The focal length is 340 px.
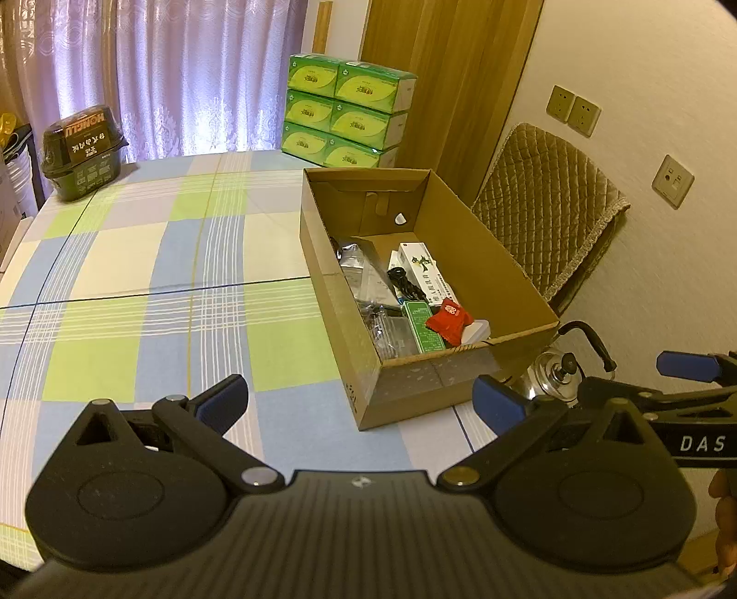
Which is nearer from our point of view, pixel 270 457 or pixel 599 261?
pixel 270 457

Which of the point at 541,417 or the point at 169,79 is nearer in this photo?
the point at 541,417

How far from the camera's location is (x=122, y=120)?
114.0 cm

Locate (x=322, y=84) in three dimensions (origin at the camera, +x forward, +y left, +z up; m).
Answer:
(0.623, 0.083, 0.441)

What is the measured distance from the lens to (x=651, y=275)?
22.41 inches

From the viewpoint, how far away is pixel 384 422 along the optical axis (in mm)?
349

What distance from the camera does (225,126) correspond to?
1419 millimetres

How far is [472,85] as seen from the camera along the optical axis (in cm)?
80.0

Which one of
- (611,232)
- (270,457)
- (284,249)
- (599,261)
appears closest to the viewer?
(270,457)

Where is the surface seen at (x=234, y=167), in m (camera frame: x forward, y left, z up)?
(0.699, 0.285, 0.285)

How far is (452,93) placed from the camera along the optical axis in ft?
2.644

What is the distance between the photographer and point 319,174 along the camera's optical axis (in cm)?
47.7

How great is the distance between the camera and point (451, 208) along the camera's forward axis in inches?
19.60

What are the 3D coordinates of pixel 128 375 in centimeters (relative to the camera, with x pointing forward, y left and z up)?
(33.5, 27.9, -9.7)

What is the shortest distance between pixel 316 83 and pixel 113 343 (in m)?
0.619

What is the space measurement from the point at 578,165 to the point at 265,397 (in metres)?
0.818

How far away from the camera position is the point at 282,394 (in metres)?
0.364

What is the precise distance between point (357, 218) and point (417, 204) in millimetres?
109

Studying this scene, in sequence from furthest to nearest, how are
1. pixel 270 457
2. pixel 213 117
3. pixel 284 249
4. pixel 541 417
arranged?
1. pixel 213 117
2. pixel 284 249
3. pixel 270 457
4. pixel 541 417

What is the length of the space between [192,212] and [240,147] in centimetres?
115.4

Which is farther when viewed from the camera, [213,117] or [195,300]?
[213,117]

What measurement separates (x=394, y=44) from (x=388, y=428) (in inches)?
31.74

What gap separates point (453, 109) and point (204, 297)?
813 mm
